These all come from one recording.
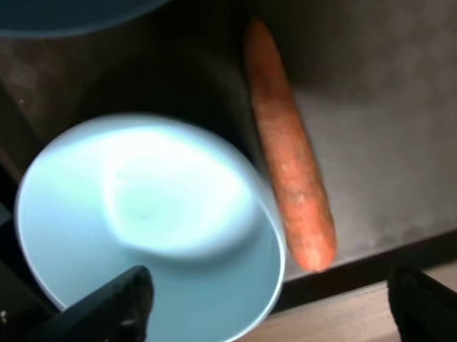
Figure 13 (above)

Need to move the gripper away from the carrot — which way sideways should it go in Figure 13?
left
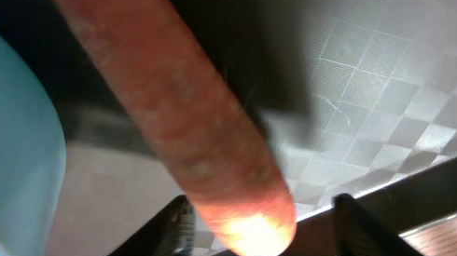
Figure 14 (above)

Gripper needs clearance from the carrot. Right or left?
right
